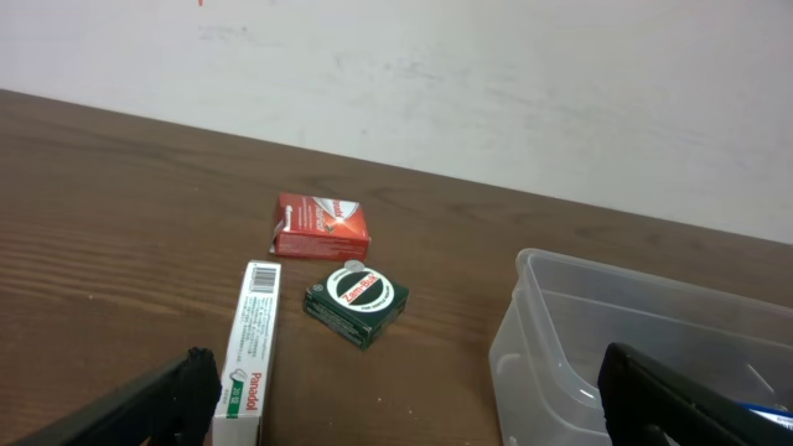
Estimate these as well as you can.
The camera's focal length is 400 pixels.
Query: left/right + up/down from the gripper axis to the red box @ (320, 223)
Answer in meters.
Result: 0.076 meters to the left and 0.097 meters down
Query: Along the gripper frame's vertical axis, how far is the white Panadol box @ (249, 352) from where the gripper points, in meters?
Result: 0.092 meters down
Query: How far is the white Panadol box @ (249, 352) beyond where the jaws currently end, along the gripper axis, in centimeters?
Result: ~10.1 centimeters
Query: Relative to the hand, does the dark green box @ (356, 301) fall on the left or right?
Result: left
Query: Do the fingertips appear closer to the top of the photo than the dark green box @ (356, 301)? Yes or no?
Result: no
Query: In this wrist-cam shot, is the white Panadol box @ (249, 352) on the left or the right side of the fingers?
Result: left
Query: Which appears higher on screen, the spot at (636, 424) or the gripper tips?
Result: the gripper tips
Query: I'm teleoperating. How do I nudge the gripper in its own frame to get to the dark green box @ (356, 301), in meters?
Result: 0.034 meters to the left, 0.123 meters down and 0.189 meters forward
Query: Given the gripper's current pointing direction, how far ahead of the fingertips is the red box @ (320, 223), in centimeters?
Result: ~27.7 centimeters
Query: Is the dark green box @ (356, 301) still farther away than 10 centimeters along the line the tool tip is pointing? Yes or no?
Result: yes
